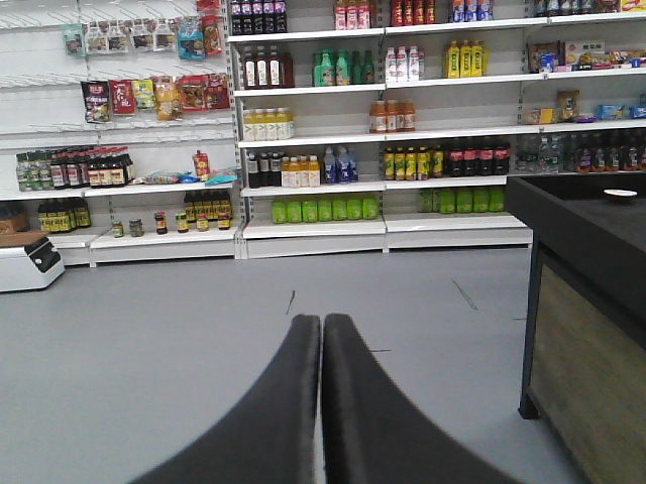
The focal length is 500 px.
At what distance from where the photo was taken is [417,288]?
254.4cm

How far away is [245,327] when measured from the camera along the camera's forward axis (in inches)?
87.29

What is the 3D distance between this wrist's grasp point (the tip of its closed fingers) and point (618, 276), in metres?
0.948

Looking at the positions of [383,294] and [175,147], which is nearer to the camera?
[383,294]

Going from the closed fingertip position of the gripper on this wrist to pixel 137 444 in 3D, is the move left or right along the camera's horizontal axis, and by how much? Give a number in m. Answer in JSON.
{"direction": "left", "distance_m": 0.552}

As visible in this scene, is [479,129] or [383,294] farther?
[479,129]

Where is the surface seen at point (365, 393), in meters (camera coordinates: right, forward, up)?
(0.008, 0.082, -0.027)

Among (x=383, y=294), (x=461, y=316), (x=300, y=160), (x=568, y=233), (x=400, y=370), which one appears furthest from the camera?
(x=300, y=160)

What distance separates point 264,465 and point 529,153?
3.414 metres

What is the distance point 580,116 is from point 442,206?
981 millimetres

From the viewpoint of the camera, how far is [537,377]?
1436 millimetres

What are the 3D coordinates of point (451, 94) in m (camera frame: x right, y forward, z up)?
(0.838, 3.180, 0.845)

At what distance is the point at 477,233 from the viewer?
120.20 inches

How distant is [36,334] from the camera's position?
2303 mm

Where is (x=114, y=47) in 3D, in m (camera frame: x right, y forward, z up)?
(-1.243, 3.058, 1.089)

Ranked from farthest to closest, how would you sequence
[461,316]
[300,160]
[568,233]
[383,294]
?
1. [300,160]
2. [383,294]
3. [461,316]
4. [568,233]

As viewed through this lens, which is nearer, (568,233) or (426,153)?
(568,233)

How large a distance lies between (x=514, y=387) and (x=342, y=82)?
186.0 centimetres

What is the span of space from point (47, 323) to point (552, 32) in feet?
10.548

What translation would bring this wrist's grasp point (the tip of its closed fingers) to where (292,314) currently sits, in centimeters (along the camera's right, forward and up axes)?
(-12.8, 220.0, -37.7)

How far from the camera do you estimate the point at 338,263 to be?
2947 millimetres

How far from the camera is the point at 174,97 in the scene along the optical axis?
3.074m

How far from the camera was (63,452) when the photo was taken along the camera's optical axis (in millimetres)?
1520

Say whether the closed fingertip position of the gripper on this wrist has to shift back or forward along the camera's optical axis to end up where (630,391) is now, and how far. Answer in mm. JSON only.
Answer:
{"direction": "forward", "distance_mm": 868}

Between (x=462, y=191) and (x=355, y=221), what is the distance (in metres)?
0.712

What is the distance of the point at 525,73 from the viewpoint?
10.249ft

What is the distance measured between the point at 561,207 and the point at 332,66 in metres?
2.025
